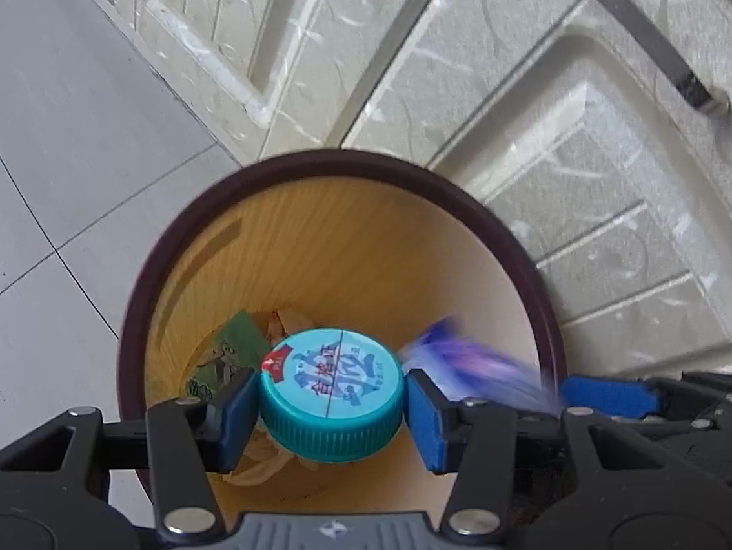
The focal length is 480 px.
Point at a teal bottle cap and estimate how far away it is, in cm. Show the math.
Pixel: (331, 387)
Endpoints: (261, 393), (403, 397)
Size in the image = sqrt((403 - 261)**2 + (397 - 393)**2) = 142 px
Real size ~ 4.1 cm
Depth = focal length * real size / size in the image = 480 * 4.1 / 142 = 13.9 cm
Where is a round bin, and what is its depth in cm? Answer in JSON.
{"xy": [370, 243], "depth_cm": 33.9}
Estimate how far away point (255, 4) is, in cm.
31.4
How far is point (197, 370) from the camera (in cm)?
39.8
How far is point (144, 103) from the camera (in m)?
0.52
